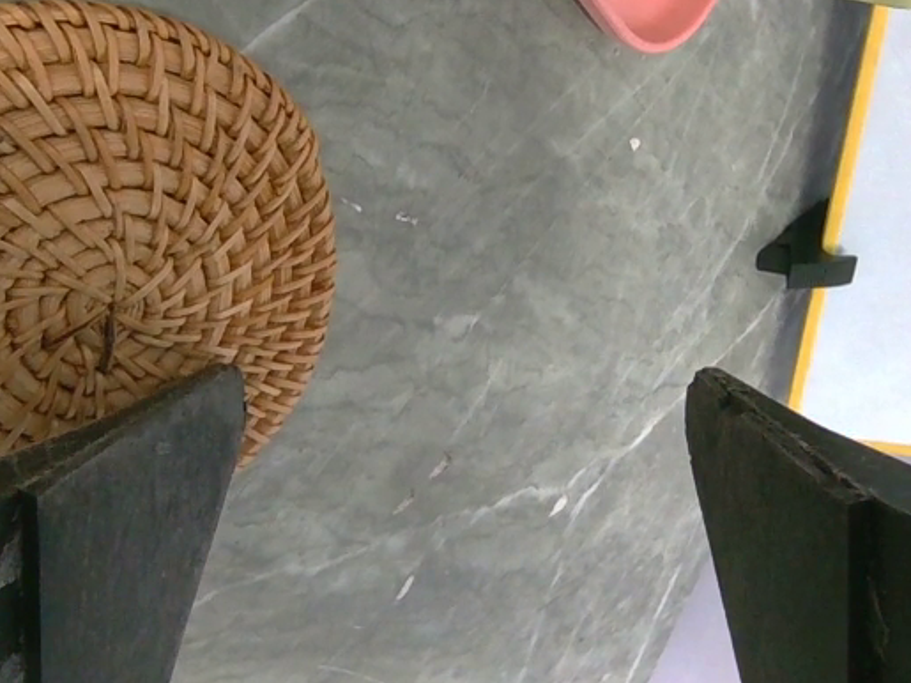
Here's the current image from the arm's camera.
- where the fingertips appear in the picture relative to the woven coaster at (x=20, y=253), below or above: below
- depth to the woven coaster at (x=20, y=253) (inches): 4.6
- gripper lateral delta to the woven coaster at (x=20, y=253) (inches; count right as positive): -2.6
